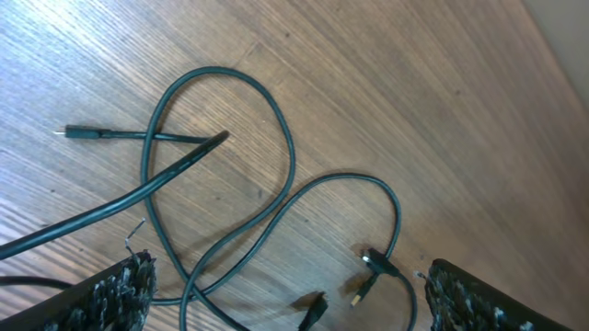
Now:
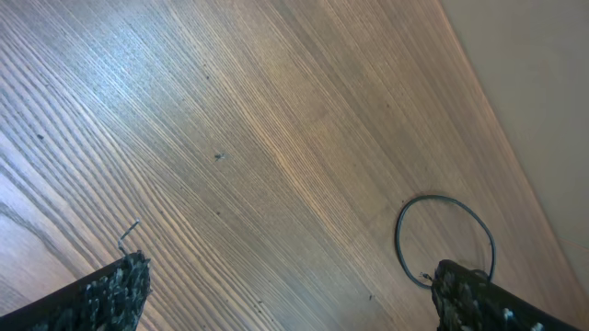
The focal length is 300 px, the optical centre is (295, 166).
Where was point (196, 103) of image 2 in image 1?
out of view
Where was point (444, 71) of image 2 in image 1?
out of view
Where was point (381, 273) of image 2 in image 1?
[271, 154]
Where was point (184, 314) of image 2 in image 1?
out of view
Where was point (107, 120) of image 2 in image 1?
out of view
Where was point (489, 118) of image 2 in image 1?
out of view
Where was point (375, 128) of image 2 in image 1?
out of view
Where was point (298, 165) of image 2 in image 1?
out of view
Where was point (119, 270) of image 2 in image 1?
on the gripper
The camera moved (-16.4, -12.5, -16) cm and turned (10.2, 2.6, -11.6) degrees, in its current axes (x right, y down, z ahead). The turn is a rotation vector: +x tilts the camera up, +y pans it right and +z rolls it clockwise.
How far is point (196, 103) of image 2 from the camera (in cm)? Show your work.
Match in image 1: out of view, so can't triangulate
Depth: about 33.6 cm
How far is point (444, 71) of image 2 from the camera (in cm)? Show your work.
Match in image 1: out of view, so can't triangulate
Depth: about 48.6 cm
